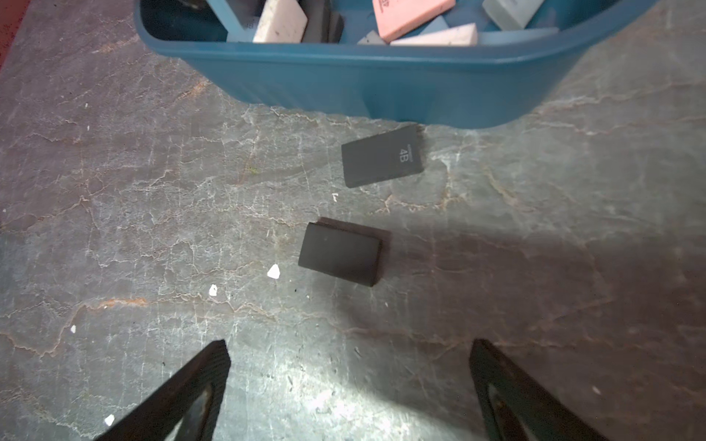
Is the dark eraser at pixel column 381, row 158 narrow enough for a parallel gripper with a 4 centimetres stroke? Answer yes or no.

yes

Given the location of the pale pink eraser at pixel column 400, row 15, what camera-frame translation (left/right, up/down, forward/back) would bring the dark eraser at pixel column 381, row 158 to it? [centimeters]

1.3 centimetres to the right, 8.2 centimetres up and 0.8 centimetres forward

